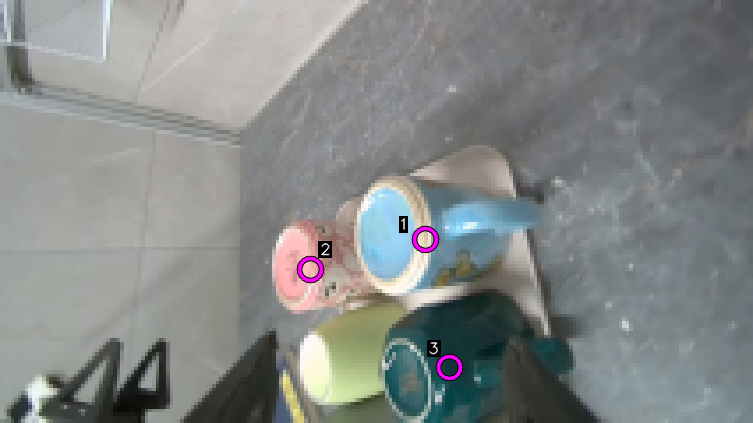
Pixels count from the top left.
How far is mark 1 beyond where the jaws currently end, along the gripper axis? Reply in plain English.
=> Along the gripper's pointing direction, mark 1 lies ahead of the fingertips by 11.5 centimeters.
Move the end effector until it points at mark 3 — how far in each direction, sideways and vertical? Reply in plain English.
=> The in-plane displacement between the gripper axis and mark 3 amounts to 3.4 centimeters to the right and 10.7 centimeters down.
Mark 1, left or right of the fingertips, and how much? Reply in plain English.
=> Laterally, mark 1 lies away from the gripper tips by 2.0 centimeters to the right.
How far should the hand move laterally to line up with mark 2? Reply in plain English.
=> Relative to the jaws, the side-to-side position of mark 2 is 8.2 centimeters to the left.
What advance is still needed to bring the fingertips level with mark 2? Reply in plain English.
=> Looking down the gripper's axis, the fingertips are behind mark 2 by 17.3 centimeters.
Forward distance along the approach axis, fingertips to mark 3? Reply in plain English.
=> For the fingertips to be even with mark 3, the arm must advance 6.7 centimeters.
